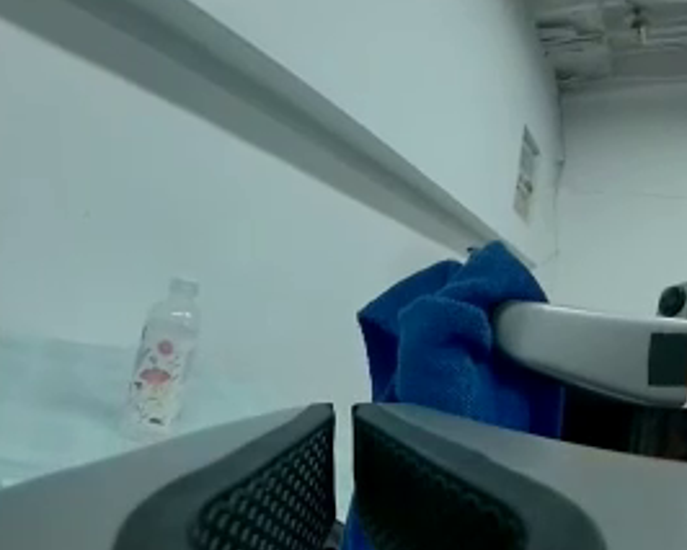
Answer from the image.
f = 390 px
Is the spot at pixel <510, 3> more remote from the camera than the cloth at <445, 334>? Answer yes or no.

yes

Is the spot at pixel <463, 406> more remote from the camera than the spot at pixel <680, 42>? Answer yes or no.

no

Is the spot at pixel <641, 249> more remote from the camera than the spot at pixel <133, 300>? Answer yes or no.

yes

Is the spot at pixel <182, 81> more remote from the camera than the spot at pixel <130, 37>? Answer yes or no.

yes

dist the spot at pixel <641, 249> to the cloth at <445, 334>? A rough figure will do.

3014 mm

Can you estimate how far the spot at pixel <510, 3> is from the spot at pixel <680, 42>? A rough figure will do.

1362 mm

